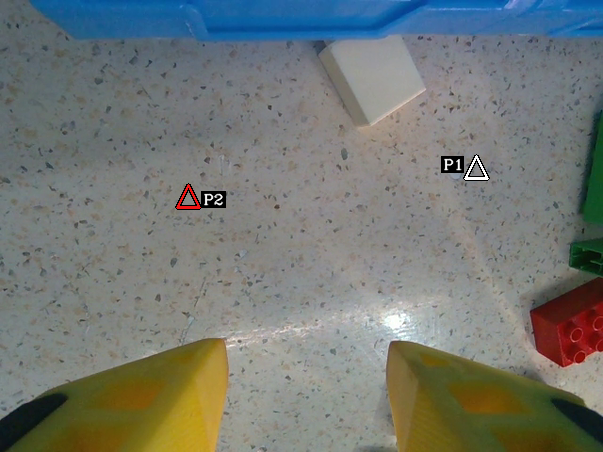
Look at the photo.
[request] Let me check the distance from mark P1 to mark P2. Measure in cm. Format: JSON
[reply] {"answer_cm": 14.9}
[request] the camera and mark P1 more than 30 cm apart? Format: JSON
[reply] {"answer": false}
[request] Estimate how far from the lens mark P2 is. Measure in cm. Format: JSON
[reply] {"answer_cm": 16.5}
